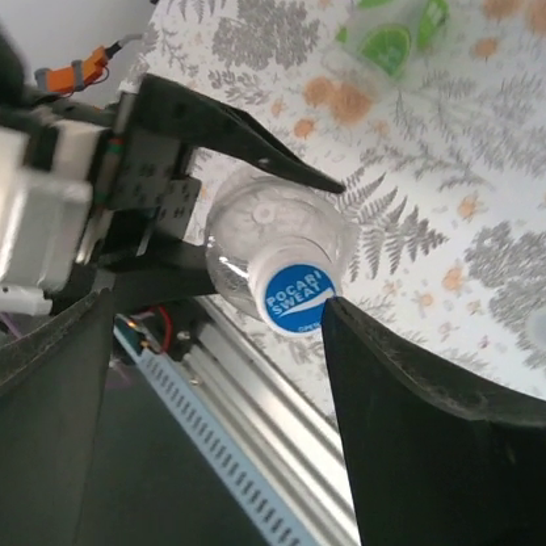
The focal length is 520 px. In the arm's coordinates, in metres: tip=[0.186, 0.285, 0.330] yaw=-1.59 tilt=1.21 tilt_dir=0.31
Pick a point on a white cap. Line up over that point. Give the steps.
White cap: pixel (292, 281)
Spot straight below the gripper: (279, 310)
Gap right in the picture ~ 0.005 m
Gap up in the picture ~ 0.009 m
Picture right, in the arm's axes = (cos(yaw), sin(yaw)) = (cos(-1.59), sin(-1.59)) = (-0.019, -1.000)
Picture up, in the arm's axes = (-sin(yaw), cos(yaw)) = (1.000, -0.019)
Move = gap right * picture right + gap up * picture up = 0.005 * (-0.019, -1.000) + 0.009 * (1.000, -0.019) = (0.009, -0.005) m
Goal = tip + move = (0.186, 0.285) + (0.009, -0.005) = (0.195, 0.280) m
Length of the move = sqrt(0.009**2 + (-0.005)**2) = 0.010 m
Lined up before moving (within 0.02 m)? 0.010 < 0.02, so yes
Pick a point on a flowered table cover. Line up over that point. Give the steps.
Flowered table cover: pixel (490, 169)
Spot straight below the gripper: (279, 310)
Gap right in the picture ~ 0.008 m
Gap up in the picture ~ 0.126 m
Picture right, in the arm's axes = (cos(yaw), sin(yaw)) = (cos(-1.59), sin(-1.59)) = (-0.019, -1.000)
Picture up, in the arm's axes = (-sin(yaw), cos(yaw)) = (1.000, -0.019)
Move = gap right * picture right + gap up * picture up = 0.008 * (-0.019, -1.000) + 0.126 * (1.000, -0.019) = (0.126, -0.010) m
Goal = tip + move = (0.186, 0.285) + (0.126, -0.010) = (0.312, 0.275) m
Length of the move = sqrt(0.126**2 + (-0.010)**2) = 0.126 m
Lined up before moving (within 0.02 m)? 0.126 >= 0.02, so no
